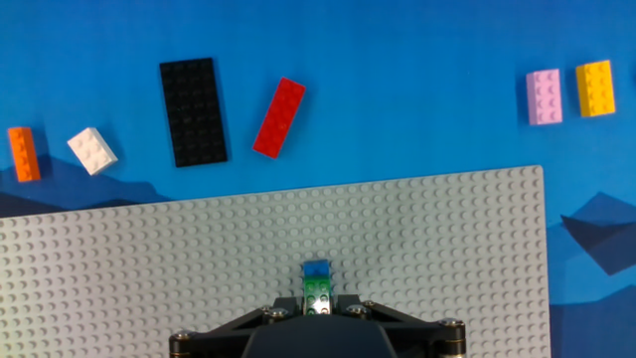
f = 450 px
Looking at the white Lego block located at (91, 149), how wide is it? About 0.7 inches.
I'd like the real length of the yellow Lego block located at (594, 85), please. About 1.3 inches.
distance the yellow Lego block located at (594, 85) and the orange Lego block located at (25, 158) About 13.7 inches.
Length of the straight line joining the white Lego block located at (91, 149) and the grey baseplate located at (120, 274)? About 3.1 inches.
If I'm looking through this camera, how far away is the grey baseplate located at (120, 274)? About 11.2 inches.
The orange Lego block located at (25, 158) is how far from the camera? About 10.5 inches.
